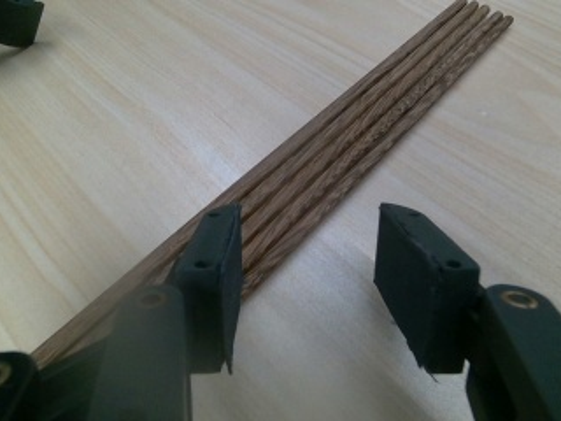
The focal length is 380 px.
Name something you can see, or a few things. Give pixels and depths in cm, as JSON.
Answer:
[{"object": "chopsticks", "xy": [362, 123], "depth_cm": 14.1}]

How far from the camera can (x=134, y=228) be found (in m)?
0.13

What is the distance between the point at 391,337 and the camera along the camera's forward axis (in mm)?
112

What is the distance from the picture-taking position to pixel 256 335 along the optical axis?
11.5 cm

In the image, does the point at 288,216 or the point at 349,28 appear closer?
the point at 288,216

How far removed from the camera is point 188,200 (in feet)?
0.45

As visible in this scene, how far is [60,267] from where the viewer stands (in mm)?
130

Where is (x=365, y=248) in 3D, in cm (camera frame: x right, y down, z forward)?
(2.8, 1.2, 12.5)

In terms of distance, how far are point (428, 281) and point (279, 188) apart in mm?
69

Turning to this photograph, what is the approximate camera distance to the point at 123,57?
175 millimetres

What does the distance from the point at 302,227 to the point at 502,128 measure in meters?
0.08

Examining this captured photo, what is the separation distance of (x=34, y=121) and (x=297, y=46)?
0.386 feet

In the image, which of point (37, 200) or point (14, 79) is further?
point (14, 79)

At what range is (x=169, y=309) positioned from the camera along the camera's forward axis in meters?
0.06

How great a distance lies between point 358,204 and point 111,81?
0.12 m

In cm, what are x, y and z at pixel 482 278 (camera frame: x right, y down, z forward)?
(6.2, 2.1, 11.8)

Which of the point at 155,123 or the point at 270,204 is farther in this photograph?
the point at 155,123

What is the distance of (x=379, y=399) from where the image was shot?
0.11 metres
